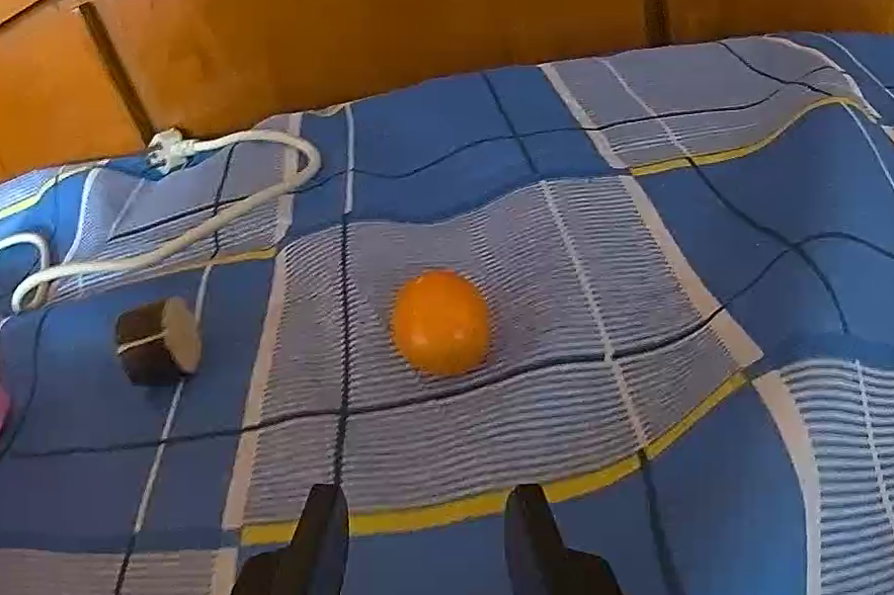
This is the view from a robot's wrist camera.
A gripper closing on the small orange fruit @ x=440, y=316 needs an opening of about 3.4 cm.
The actual distance between the blue checked cloth @ x=863, y=347 and the small orange fruit @ x=440, y=316 is close to 14.1 cm.
